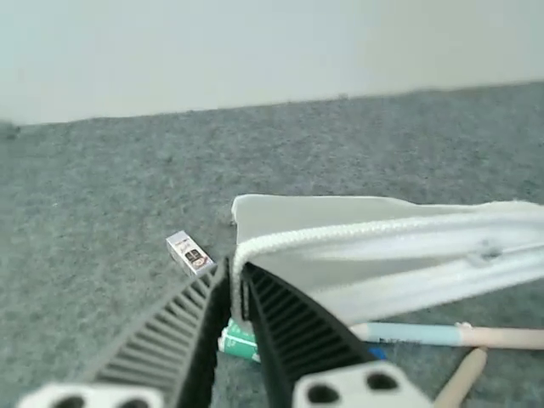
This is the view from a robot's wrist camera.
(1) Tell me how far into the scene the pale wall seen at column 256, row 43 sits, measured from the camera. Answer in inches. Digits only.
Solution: 18
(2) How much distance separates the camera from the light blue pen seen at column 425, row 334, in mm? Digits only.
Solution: 246
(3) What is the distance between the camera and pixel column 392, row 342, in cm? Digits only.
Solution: 25
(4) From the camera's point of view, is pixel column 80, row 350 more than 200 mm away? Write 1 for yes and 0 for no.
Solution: 1
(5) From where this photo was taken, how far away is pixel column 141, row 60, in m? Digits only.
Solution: 0.45
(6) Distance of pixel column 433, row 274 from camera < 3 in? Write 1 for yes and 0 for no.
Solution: 0
